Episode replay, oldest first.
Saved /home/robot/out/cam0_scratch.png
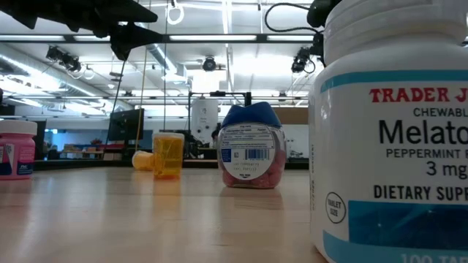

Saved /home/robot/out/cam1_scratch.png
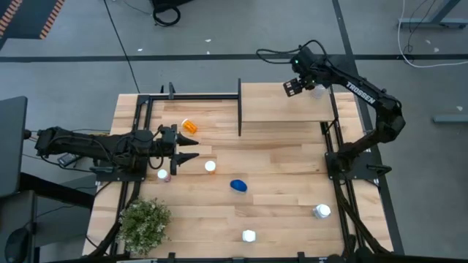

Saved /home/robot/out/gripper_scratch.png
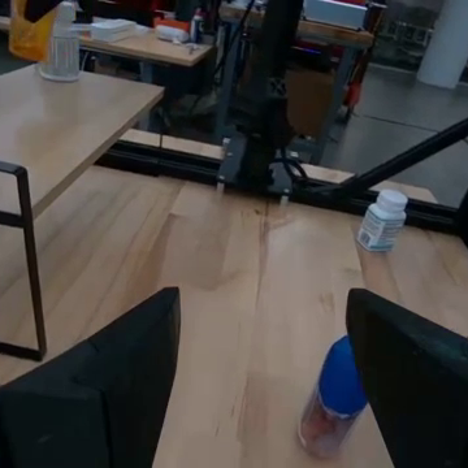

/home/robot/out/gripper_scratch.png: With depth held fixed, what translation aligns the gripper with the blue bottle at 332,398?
Right 60 millimeters, down 155 millimeters

